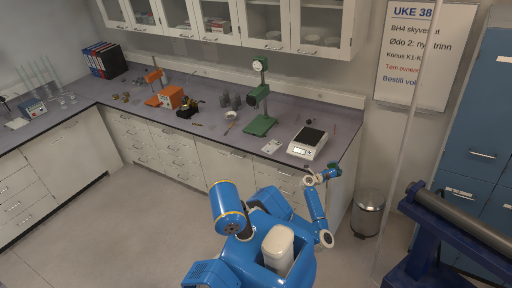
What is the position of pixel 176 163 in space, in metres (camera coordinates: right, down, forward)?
(-0.792, 0.194, 3.094)

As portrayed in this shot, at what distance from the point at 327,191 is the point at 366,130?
0.674m

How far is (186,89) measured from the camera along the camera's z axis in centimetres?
318.1

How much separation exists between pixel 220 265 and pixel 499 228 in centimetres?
179.3

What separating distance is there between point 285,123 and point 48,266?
2411 millimetres

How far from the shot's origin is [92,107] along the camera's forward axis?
10.519 ft

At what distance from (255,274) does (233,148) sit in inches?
54.73

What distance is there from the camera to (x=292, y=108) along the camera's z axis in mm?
2699

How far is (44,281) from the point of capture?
2610mm

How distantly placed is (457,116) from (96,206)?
326.5 centimetres

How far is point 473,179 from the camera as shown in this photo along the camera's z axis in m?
1.816

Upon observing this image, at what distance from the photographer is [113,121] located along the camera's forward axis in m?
3.320

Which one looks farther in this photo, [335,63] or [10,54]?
[10,54]

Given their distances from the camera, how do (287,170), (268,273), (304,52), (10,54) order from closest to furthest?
(268,273)
(304,52)
(287,170)
(10,54)

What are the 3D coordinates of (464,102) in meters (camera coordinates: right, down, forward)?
(1.078, -0.215, 1.607)

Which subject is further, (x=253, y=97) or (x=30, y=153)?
(x=30, y=153)

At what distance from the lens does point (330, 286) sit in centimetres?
234.8

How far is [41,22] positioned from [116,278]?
2.661 metres

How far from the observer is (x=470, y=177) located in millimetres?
1823

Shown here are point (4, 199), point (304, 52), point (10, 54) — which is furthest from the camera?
point (10, 54)

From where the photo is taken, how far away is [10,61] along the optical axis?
306.0 cm

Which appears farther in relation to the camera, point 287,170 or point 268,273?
point 287,170

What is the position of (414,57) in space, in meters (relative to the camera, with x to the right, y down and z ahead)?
(1.014, -0.553, 1.987)
